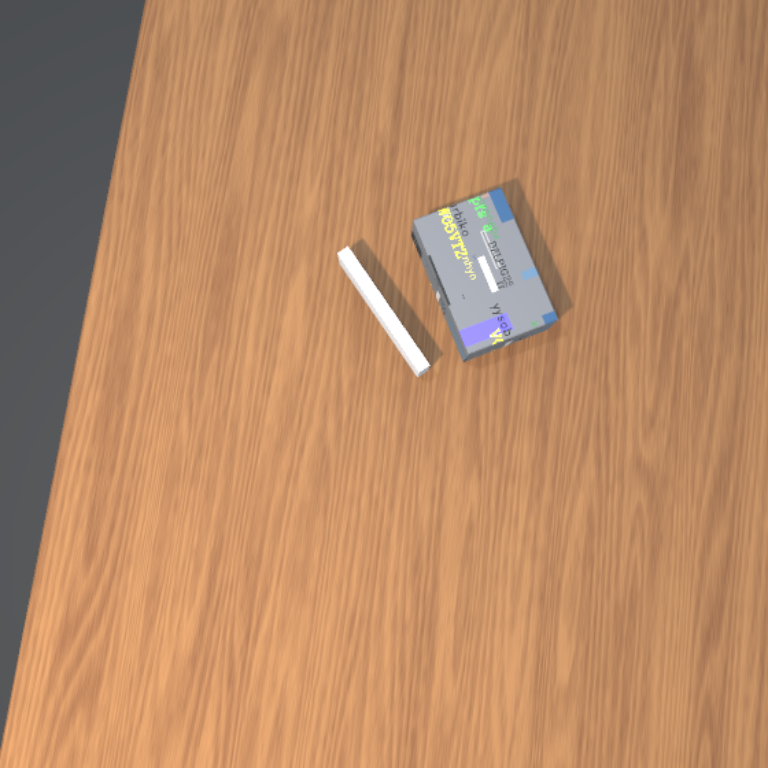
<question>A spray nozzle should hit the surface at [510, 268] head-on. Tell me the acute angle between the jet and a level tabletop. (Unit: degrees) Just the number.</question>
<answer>90</answer>
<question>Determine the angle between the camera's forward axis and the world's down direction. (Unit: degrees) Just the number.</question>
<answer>8</answer>
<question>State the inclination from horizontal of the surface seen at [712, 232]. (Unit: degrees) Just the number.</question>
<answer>0</answer>
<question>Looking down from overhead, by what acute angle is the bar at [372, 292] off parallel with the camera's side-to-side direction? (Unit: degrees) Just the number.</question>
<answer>56</answer>
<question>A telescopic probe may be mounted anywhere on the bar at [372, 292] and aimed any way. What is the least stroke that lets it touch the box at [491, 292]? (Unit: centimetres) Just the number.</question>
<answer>2.4</answer>
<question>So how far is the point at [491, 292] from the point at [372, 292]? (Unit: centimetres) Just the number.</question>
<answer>7.6</answer>
